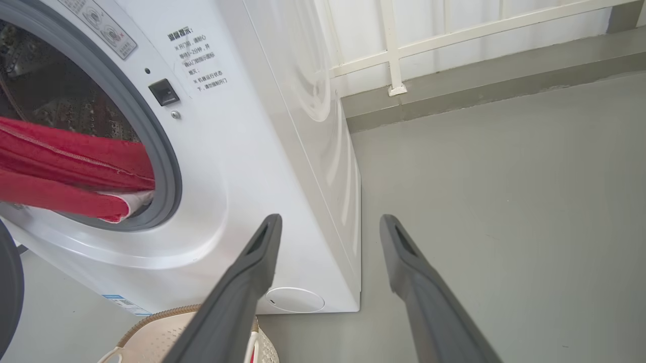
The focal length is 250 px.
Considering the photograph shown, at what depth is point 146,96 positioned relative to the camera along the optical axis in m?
0.239

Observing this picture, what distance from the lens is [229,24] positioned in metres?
0.186

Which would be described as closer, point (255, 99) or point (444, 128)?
point (255, 99)

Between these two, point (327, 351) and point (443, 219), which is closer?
point (327, 351)

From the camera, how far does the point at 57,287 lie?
2.796 ft

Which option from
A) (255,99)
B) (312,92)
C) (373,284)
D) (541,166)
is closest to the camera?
(255,99)

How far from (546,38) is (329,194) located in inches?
46.71

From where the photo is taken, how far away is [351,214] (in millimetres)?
511

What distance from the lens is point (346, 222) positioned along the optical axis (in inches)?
17.80

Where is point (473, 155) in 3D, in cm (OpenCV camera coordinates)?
(42.5, -7.1, 68.9)

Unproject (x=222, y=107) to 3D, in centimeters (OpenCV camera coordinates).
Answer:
(-8.9, -6.5, 21.9)

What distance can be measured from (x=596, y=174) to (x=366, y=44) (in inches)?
31.77

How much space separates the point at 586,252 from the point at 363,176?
0.507 metres

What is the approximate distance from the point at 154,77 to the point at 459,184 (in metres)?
0.645

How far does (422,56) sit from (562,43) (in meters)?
0.531

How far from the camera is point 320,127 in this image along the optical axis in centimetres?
38.9

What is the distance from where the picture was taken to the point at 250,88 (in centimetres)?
20.8

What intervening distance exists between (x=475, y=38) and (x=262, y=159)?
3.387 feet

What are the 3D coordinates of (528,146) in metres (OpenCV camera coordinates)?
(0.545, -0.089, 0.639)

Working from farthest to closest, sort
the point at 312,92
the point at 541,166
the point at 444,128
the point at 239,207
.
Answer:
the point at 444,128 > the point at 541,166 > the point at 312,92 > the point at 239,207

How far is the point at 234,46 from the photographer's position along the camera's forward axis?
0.192 metres

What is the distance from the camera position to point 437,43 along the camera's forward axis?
2.996 feet

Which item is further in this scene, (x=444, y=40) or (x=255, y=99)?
(x=444, y=40)
